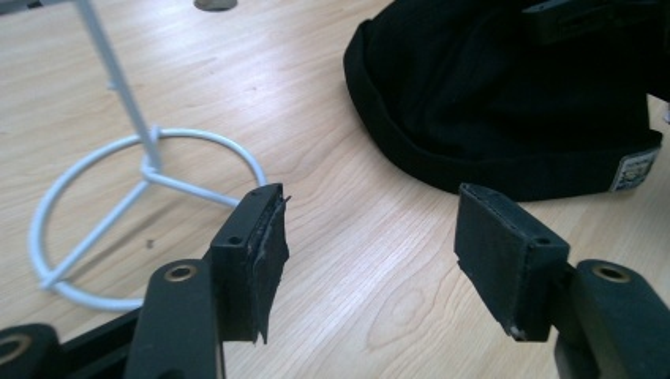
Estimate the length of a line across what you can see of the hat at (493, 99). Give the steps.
True span: about 20.4 cm
Edge pixels: (349, 93), (646, 106)
Span in pixels = sqrt((646 - 349)^2 + (106 - 93)^2) = 297 px
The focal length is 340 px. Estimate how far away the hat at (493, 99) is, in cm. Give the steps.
Depth = focal length * true span / span in pixels = 340 * 20.4 / 297 = 23.4 cm
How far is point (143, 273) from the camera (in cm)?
18.7
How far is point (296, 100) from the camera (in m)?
0.292
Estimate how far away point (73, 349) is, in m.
0.057
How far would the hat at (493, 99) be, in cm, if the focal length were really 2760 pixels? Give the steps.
Depth = focal length * true span / span in pixels = 2760 * 20.4 / 297 = 189.6 cm
